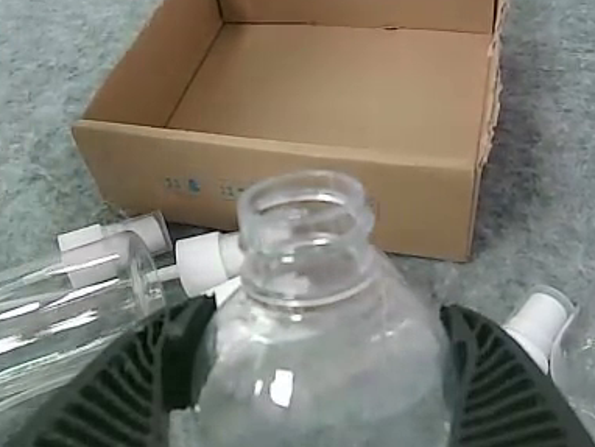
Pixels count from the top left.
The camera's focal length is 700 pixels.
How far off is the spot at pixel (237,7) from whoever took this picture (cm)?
38.1
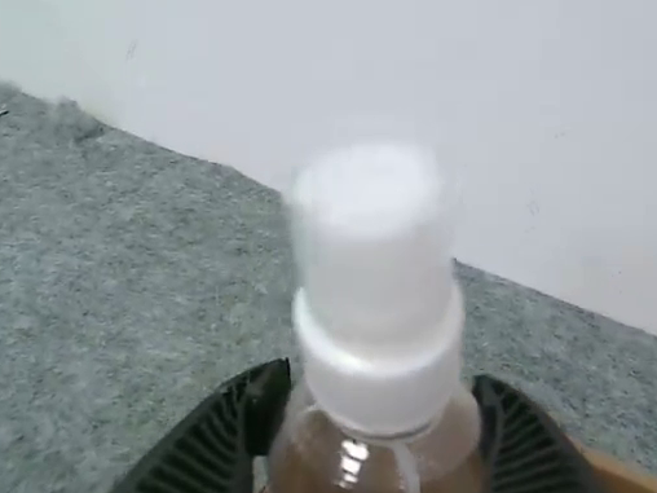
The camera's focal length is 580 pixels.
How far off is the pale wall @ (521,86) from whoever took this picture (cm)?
22.5
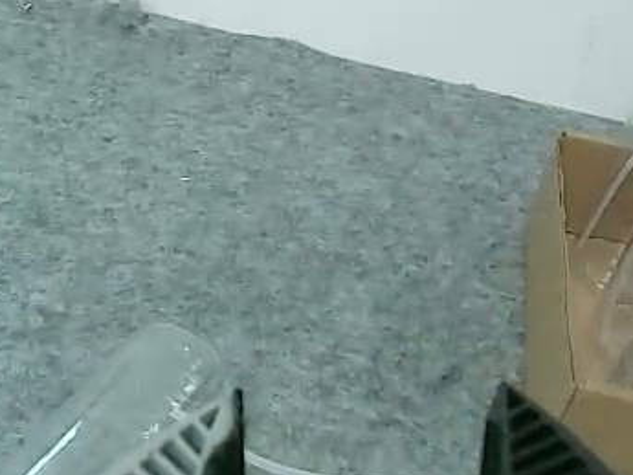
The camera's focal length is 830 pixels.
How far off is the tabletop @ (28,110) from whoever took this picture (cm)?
42.8
